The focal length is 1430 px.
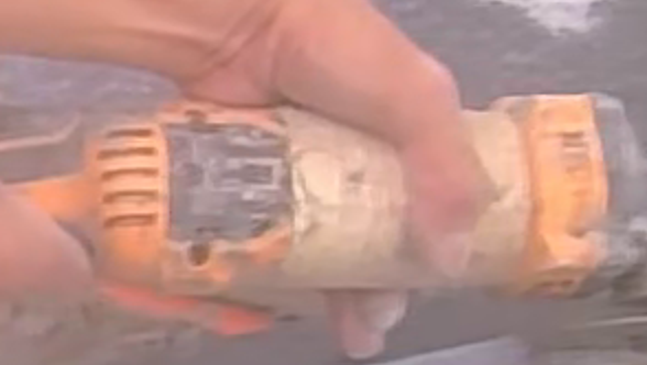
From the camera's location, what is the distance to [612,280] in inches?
21.00

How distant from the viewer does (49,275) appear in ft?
1.56

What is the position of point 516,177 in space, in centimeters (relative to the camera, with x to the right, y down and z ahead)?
(6.7, -0.2, 50.8)

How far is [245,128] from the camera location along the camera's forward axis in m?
0.49

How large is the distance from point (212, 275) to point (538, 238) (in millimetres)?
115

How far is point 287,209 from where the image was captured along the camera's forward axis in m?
0.48

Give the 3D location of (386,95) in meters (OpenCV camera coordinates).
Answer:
(0.021, -0.029, 0.481)

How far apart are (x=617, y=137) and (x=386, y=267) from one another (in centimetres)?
9.5

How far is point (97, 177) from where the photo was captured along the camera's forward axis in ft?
1.56

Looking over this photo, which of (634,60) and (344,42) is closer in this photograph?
(344,42)

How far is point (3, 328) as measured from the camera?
2.452ft

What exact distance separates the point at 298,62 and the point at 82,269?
10.2 cm

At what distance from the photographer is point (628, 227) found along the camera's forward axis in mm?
516

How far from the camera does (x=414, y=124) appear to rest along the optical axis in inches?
18.92

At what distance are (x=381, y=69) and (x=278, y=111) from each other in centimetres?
4.5

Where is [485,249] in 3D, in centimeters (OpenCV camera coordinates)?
(5.7, 2.4, 51.0)

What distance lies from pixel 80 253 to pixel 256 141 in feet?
0.23

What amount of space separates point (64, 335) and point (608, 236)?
34.3cm

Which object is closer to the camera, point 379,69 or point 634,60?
point 379,69

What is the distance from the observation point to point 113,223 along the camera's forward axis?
47.4cm
